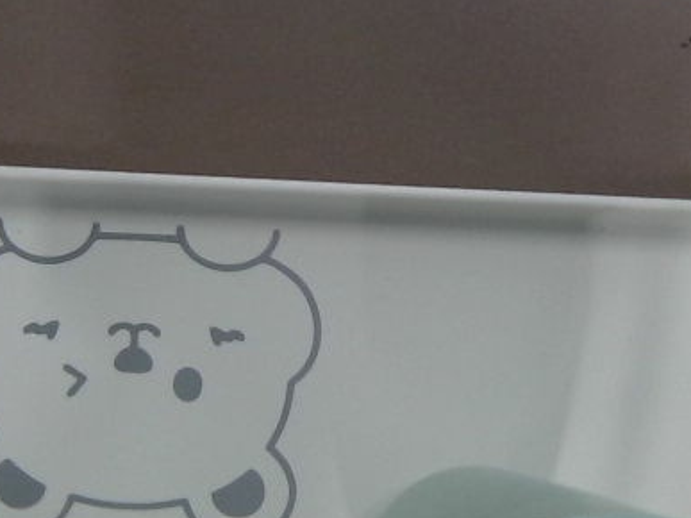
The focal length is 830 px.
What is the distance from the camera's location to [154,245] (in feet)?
0.738

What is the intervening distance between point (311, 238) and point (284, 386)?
42 mm

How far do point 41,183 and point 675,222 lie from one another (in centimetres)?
17.4

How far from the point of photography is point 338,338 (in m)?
0.231

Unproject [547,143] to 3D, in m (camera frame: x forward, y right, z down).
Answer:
(0.233, 0.056, -0.032)

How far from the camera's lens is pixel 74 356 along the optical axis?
22.6 cm

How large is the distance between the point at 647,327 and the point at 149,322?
0.456ft

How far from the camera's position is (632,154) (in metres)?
0.235

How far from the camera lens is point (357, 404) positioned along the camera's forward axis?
233 millimetres

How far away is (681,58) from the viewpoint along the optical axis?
0.234m

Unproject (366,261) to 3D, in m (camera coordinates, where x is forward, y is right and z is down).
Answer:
(0.230, 0.006, 0.001)

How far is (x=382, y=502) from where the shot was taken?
0.236 metres

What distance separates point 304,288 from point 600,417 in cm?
9.1

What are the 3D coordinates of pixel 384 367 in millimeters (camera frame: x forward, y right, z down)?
(233, 11, 30)

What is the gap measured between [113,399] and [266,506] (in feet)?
0.173

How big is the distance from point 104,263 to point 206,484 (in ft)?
0.225

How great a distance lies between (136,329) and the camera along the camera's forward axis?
0.227m

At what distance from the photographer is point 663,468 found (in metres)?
0.241
